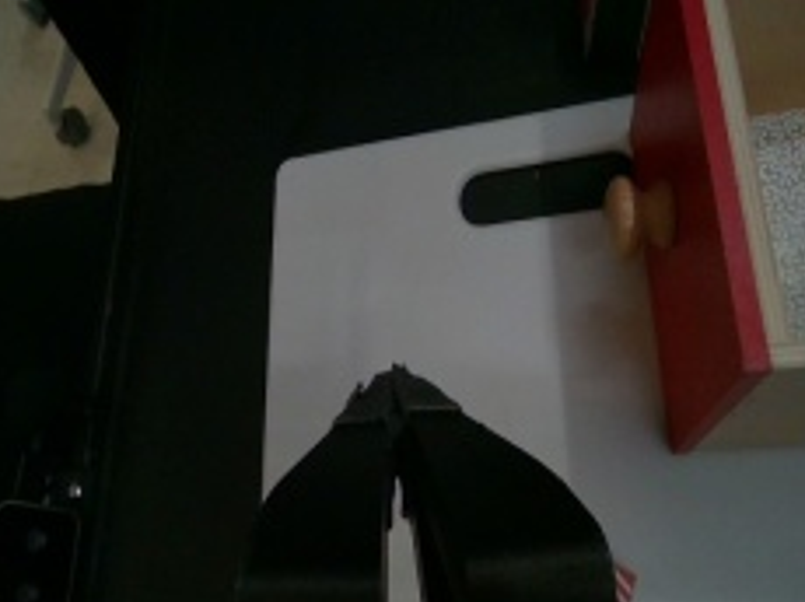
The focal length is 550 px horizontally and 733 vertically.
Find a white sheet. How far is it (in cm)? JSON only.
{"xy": [446, 271], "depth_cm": 26.8}
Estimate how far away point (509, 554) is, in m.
0.07
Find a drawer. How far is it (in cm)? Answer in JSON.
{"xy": [768, 103], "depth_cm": 23.9}
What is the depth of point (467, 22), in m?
0.31
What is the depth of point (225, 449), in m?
0.27
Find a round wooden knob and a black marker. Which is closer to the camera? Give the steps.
Round wooden knob: at (631, 208), depth ≈ 19.4 cm
Black marker: at (551, 194), depth ≈ 26.6 cm
Comparison: 19.4 < 26.6
Answer: round wooden knob
